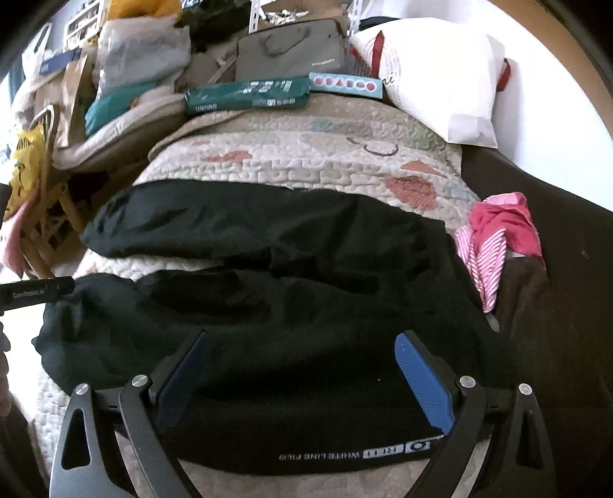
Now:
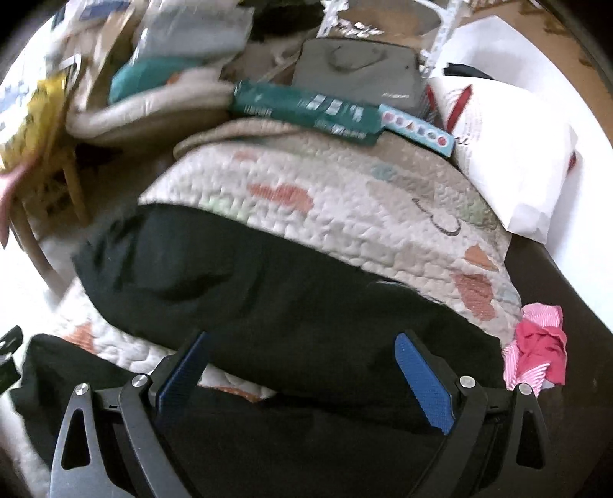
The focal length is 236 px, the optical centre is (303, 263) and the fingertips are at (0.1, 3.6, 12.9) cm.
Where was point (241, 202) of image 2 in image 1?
[197, 169]
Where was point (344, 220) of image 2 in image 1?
[271, 159]
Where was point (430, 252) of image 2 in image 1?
[352, 165]
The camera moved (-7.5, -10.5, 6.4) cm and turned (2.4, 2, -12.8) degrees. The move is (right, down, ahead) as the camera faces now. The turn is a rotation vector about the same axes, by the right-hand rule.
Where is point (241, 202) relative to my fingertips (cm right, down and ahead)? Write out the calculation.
In image 1: (197, 169)
Lens distortion: too large to triangulate
Estimated depth: about 28.4 cm
Right of the camera: about -7.7 cm
Down from the camera: about -7.7 cm
From the fingertips = (right, down, depth) - fingertips = (-7.7, -7.7, 28.4) - (0.1, 3.6, 12.9) = (-7.8, -11.3, 15.5) cm
Between the fingers? no
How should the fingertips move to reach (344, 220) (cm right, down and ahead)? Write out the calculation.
In image 1: (271, 159)
Lens distortion: small
With the camera's turn undone = (271, 159) rotated by (-2.4, -2, 12.8) degrees = (286, 165)
Shift in x = 286 - 344 = -58 px
Pixels from centre = 286 - 303 = -17 px
Depth = (focal length * move right - pixels from centre * move ahead) / shift = (236 * (-7.5) - (-17) * 6.4) / (-58) = (-1770 - (-108.8)) / (-58) = -1661.2 / (-58) = 28.6 cm
Right of the camera: about 5.1 cm
Down from the camera: about -5.3 cm
From the fingertips = (right, down, depth) - fingertips = (5.1, -5.3, 28.6) - (0.1, 3.6, 12.9) = (5.0, -8.9, 15.7) cm
Between the fingers? no
